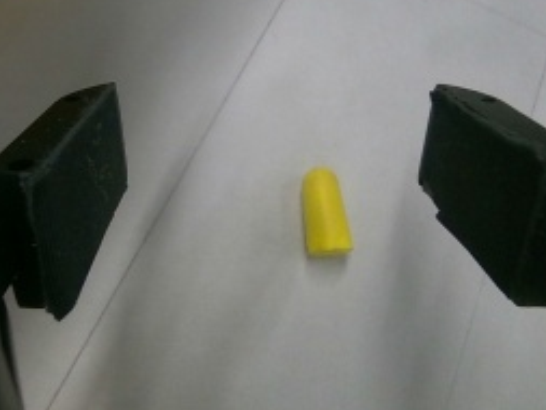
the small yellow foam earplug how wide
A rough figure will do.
Approx. 1 centimetre
